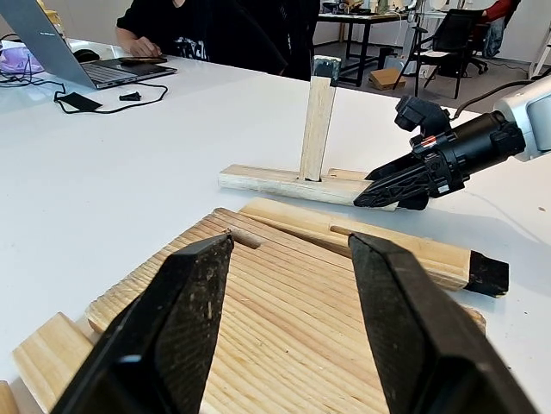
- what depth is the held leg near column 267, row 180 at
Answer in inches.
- 12.7 in or so.
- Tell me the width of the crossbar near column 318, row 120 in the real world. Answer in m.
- About 0.025 m.
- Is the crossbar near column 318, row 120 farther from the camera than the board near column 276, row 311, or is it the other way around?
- It's the crossbar.
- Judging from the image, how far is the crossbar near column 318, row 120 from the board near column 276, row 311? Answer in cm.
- I'd say 20.5 cm.
